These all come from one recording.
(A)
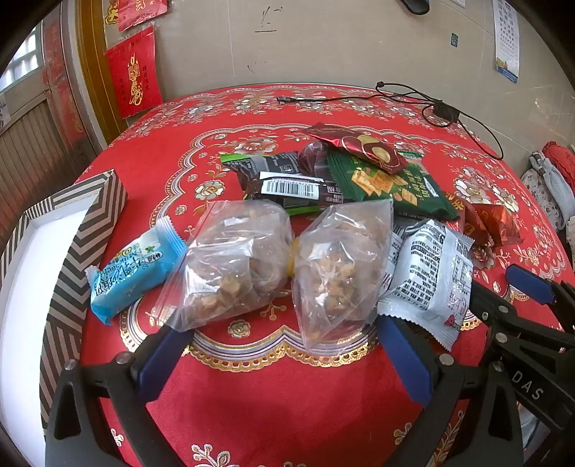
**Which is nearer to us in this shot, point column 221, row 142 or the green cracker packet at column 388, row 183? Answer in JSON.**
{"estimate": "green cracker packet at column 388, row 183"}

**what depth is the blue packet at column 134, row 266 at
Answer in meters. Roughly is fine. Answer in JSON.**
{"estimate_m": 0.11}

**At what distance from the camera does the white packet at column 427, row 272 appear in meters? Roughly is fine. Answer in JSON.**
{"estimate_m": 0.10}

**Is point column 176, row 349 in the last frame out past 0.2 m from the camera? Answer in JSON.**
{"estimate": false}

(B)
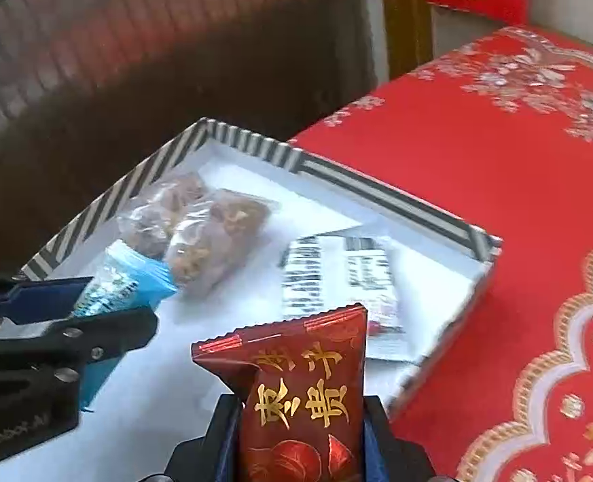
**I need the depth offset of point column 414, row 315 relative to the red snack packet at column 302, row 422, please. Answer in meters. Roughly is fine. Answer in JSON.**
{"estimate_m": 0.10}

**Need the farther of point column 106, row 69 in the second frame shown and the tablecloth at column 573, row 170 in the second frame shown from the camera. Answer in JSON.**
{"estimate": "point column 106, row 69 in the second frame shown"}

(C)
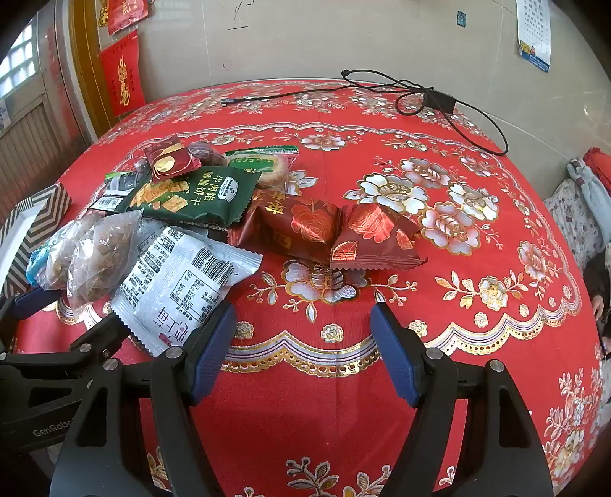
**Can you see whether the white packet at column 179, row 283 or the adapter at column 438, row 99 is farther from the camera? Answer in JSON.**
{"estimate": "adapter"}

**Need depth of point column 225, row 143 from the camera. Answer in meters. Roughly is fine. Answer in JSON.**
{"estimate_m": 0.24}

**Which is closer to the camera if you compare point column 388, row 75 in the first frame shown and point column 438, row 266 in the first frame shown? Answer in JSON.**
{"estimate": "point column 438, row 266 in the first frame shown"}

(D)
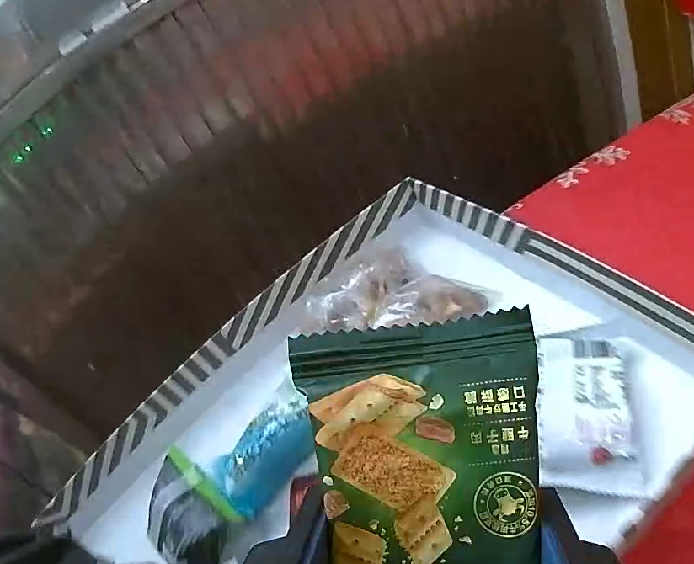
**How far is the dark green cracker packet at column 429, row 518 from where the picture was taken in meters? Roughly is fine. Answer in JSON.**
{"estimate_m": 0.09}

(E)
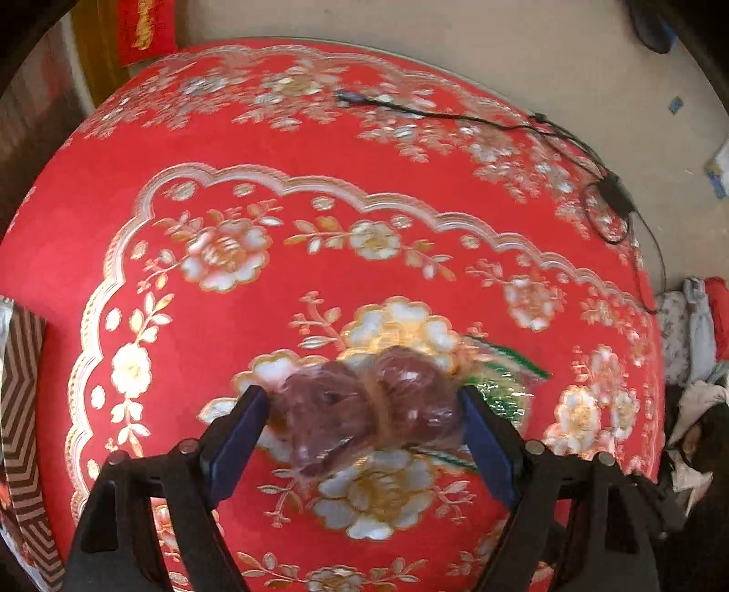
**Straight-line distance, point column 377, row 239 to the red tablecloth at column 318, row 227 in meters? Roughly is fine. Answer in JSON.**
{"estimate_m": 0.03}

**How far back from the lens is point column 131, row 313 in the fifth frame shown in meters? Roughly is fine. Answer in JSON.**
{"estimate_m": 0.11}

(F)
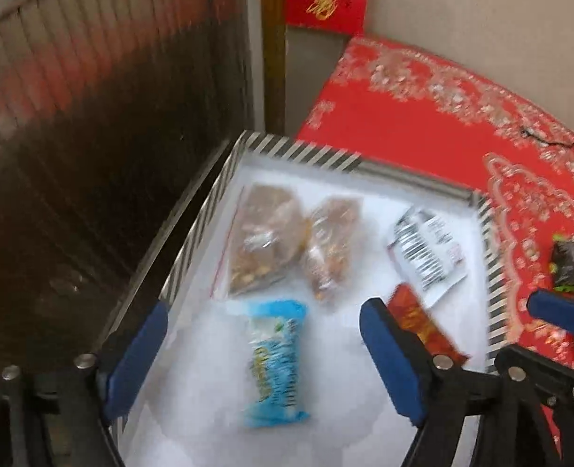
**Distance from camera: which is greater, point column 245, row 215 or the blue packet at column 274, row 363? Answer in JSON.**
{"estimate": "point column 245, row 215"}

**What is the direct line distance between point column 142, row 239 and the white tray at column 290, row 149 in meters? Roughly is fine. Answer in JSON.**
{"estimate_m": 0.28}

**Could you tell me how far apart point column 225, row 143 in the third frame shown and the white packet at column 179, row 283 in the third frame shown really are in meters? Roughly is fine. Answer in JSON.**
{"estimate_m": 0.20}

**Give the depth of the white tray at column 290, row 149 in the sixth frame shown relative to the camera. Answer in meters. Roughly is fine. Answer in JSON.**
{"estimate_m": 0.23}

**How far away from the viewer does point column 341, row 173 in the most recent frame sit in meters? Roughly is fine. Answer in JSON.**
{"estimate_m": 0.23}

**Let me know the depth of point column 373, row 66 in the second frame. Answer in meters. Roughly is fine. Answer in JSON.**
{"estimate_m": 0.63}

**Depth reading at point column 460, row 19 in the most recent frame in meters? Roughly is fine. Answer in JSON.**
{"estimate_m": 0.39}

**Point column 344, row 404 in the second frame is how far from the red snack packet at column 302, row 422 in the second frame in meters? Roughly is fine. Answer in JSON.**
{"estimate_m": 0.01}

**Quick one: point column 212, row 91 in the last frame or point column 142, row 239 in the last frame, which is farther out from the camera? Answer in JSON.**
{"estimate": "point column 212, row 91 in the last frame"}

